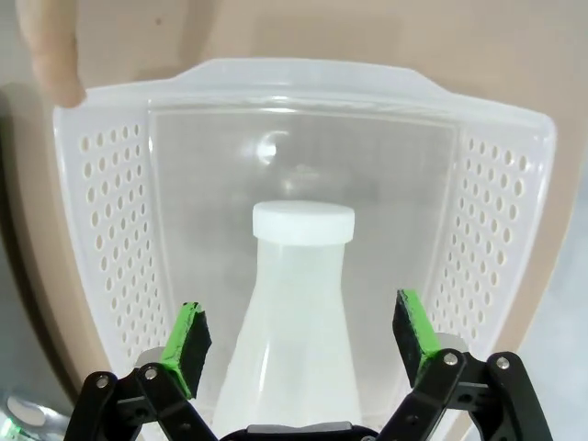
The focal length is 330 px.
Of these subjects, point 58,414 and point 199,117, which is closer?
point 199,117

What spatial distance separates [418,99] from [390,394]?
256 millimetres

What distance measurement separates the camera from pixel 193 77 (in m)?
0.104

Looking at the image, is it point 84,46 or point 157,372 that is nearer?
point 157,372

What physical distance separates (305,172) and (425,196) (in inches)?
3.03

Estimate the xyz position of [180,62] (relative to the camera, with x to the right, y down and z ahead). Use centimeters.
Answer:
(-6.6, -9.5, 16.7)

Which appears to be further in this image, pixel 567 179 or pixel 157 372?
pixel 567 179

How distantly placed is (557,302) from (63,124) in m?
0.422

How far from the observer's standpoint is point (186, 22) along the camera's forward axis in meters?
0.158

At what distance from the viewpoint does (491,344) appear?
14.9cm

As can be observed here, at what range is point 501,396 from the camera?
2.84 inches

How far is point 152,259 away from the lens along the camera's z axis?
0.675 feet

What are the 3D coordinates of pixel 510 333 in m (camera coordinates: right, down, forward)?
(0.192, 0.094, 0.243)

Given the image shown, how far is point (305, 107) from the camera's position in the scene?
17.8 centimetres

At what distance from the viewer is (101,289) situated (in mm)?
147

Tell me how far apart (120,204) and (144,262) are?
0.046 meters

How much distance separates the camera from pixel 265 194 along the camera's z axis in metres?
0.198
